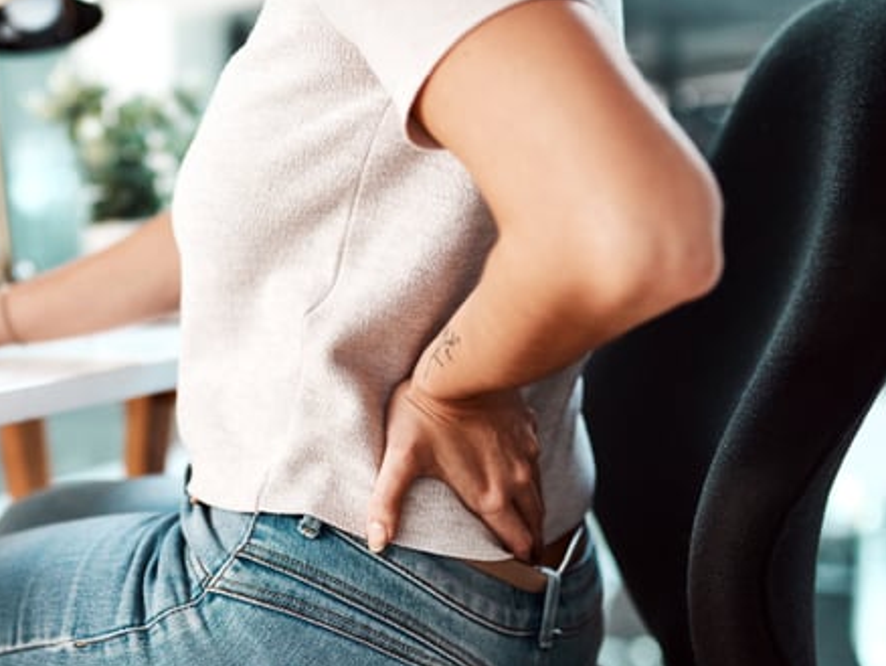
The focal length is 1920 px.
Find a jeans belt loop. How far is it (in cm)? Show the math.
Position in the image: (553, 594)
Endpoints: (541, 648), (583, 523)
Span in the image = sqrt((583 - 541)^2 + (648 - 523)^2) = 132 px
Real span ≈ 7.3 cm
Depth = focal length * real span / span in the image = 1920 * 7.3 / 132 = 106.2 cm
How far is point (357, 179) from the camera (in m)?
1.016
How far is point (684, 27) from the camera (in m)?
2.401
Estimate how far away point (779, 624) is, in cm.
102.8
